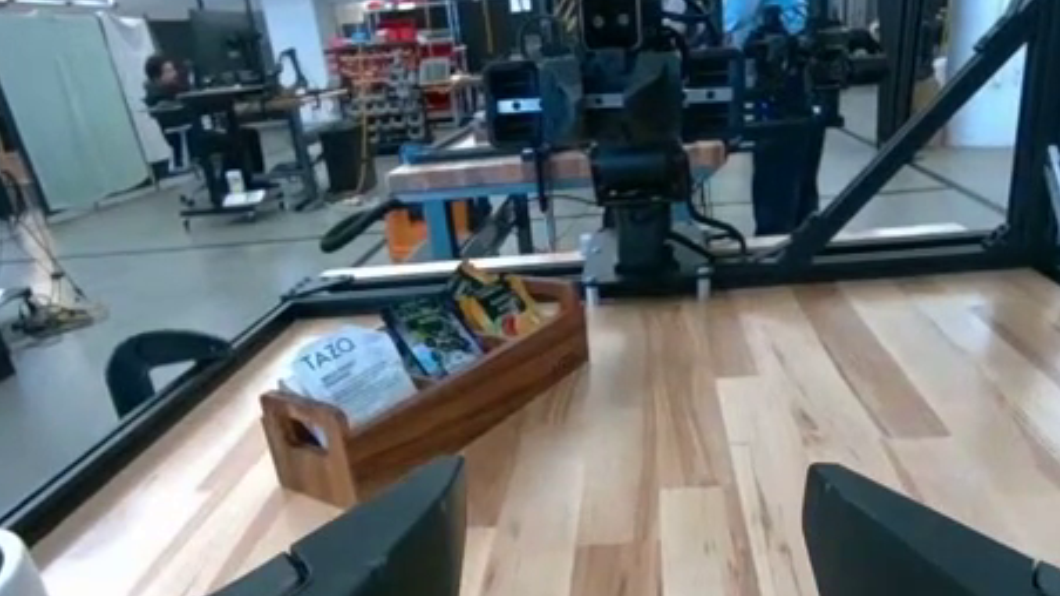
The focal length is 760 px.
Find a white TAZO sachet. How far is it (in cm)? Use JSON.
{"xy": [350, 374], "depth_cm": 45.8}
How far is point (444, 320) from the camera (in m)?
0.55
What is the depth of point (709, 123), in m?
0.57
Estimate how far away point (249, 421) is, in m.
0.57
